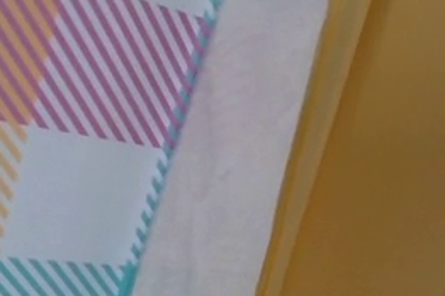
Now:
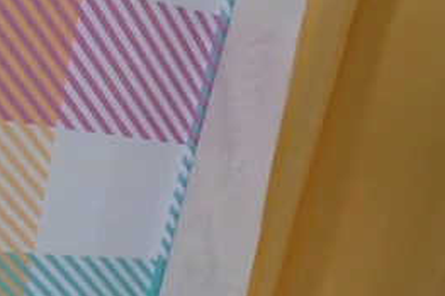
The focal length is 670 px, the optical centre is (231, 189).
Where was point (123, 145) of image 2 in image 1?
[96, 147]
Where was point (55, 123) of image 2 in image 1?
[27, 121]
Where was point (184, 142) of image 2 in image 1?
[160, 145]
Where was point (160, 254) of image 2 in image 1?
[129, 260]
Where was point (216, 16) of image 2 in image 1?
[199, 18]
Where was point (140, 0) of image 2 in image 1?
out of view
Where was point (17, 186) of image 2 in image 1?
out of view
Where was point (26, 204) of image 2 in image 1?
out of view
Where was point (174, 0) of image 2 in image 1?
out of view
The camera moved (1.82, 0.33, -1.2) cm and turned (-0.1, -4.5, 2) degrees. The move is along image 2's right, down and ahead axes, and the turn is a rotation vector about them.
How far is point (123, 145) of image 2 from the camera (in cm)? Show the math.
In image 1: (96, 147)
Lens distortion: small
Without the rotation = (96, 147) rotated by (0.1, 4.5, -2) degrees = (149, 150)
Parallax in x = 149 - 123 = 26 px
Pixels from centre = 149 - 231 = -82 px
Depth = (focal length * move right - pixels from centre * move ahead) / parallax = (670 * 1.82 - (-82) * (-1.2)) / 26 = (1219.4 - 98.4) / 26 = 1121 / 26 = 43.1 cm
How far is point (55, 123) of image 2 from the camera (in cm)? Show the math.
In image 1: (27, 121)
Lens distortion: small
Without the rotation = (27, 121) rotated by (0.1, 4.5, -2) degrees = (81, 127)
Parallax in x = 81 - 55 = 26 px
Pixels from centre = 81 - 231 = -150 px
Depth = (focal length * move right - pixels from centre * move ahead) / parallax = (670 * 1.82 - (-150) * (-1.2)) / 26 = (1219.4 - 180) / 26 = 1039.4 / 26 = 40.0 cm
